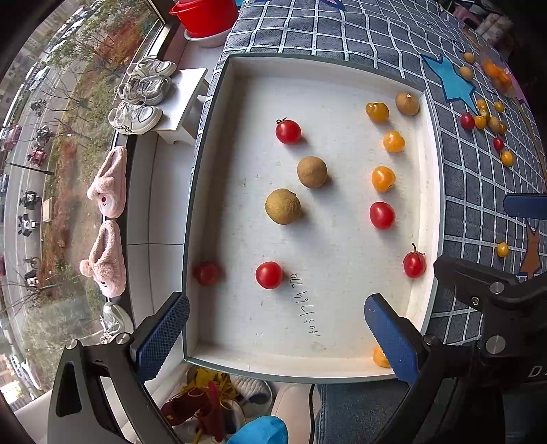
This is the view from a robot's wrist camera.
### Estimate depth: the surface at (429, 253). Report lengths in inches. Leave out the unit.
6.0

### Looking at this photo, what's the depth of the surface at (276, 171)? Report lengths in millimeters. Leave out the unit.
176

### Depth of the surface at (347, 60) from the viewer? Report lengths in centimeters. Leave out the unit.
17.2

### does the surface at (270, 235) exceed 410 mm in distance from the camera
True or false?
False

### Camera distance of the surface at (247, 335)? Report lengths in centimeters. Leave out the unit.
17.6

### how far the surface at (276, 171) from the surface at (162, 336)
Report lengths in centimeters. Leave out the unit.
15.0

